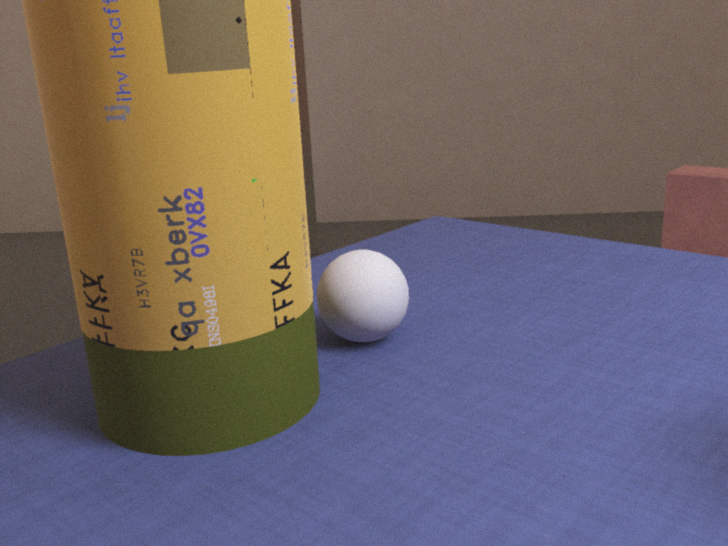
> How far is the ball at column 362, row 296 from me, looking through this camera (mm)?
321 mm
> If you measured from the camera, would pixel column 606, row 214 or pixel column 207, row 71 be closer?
pixel column 207, row 71
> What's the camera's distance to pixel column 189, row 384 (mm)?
248 mm
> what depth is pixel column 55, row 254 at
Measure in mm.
3321 mm
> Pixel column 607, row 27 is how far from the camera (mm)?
3271 mm
